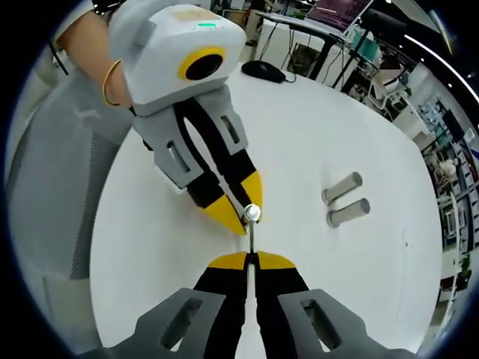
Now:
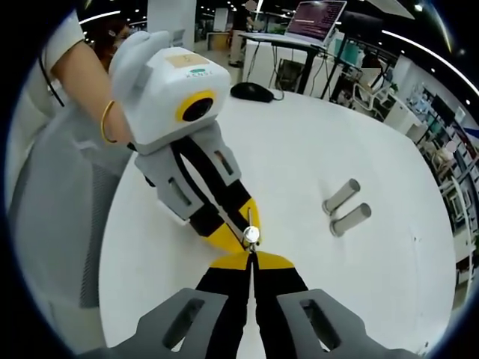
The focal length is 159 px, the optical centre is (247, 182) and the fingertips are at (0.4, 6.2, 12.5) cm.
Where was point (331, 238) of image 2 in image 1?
[327, 228]
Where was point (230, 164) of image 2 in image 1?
[237, 131]
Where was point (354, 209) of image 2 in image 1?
[354, 202]
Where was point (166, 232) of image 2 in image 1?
[163, 207]
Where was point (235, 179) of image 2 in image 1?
[241, 148]
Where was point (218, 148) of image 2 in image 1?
[225, 113]
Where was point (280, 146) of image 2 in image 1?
[287, 128]
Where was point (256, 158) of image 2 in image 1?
[262, 136]
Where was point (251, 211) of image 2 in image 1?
[253, 188]
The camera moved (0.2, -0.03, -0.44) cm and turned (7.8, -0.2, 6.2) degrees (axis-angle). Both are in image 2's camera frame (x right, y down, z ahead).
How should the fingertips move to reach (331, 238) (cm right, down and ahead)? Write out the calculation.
Same point in image 1: (327, 228)
Lens distortion: too large to triangulate
Estimated depth ≈ 18.4 cm
Right of the camera ≈ 11.4 cm
Down from the camera ≈ 7.5 cm
From the fingertips = (right, down, depth) − fingertips = (11.4, 7.5, 18.4) − (0.4, 6.2, 12.5) = (11.0, 1.3, 5.9) cm
Between the fingers? no
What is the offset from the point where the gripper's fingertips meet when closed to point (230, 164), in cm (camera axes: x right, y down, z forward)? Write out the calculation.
Same point in image 1: (237, 131)
Lens distortion: small
With the camera's turn undone = (237, 131) rotated by (-7.8, 0.2, -6.2) degrees = (234, 155)
Disparity in y = 155 − 164 = -9 px, too small to triangulate
Estimated depth ≈ 14.7 cm
Right of the camera = (x − centre x) × depth / focal length = (230 − 247) × 14.7 / 159 = -1.6 cm
Down from the camera = (y − centre y) × depth / focal length = (164 − 182) × 14.7 / 159 = -1.7 cm
From the fingertips = (right, down, depth) − fingertips = (-1.6, -1.7, 14.7) − (0.4, 6.2, 12.5) = (-2.0, -7.9, 2.2) cm
Between the fingers? no
